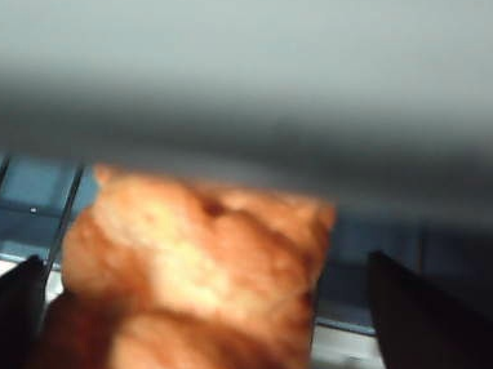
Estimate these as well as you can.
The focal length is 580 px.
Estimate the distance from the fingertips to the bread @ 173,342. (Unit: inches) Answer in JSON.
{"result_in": 1.5}
